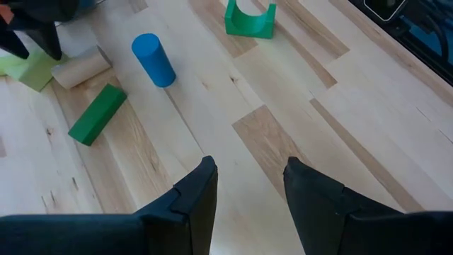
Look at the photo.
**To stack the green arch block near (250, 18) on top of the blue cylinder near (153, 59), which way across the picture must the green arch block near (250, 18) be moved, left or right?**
left

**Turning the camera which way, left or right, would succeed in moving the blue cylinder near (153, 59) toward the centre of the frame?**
left

